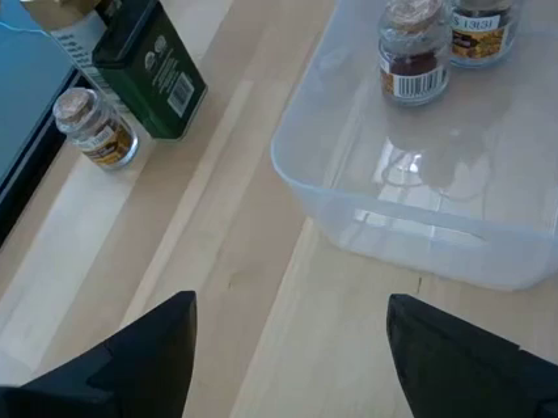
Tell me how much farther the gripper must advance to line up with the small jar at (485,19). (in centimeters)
It's 17.1 cm.
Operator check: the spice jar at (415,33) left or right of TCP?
Right for the spice jar at (415,33).
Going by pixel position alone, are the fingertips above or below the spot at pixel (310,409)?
The fingertips appear above the spot at pixel (310,409) in the picture.
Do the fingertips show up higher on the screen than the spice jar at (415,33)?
No.
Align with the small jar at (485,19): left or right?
Right!
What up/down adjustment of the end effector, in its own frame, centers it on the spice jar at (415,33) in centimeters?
Looks like 8.3 cm up.
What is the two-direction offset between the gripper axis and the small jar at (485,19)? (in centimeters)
The gripper should go 12.7 cm right and 9.2 cm up.
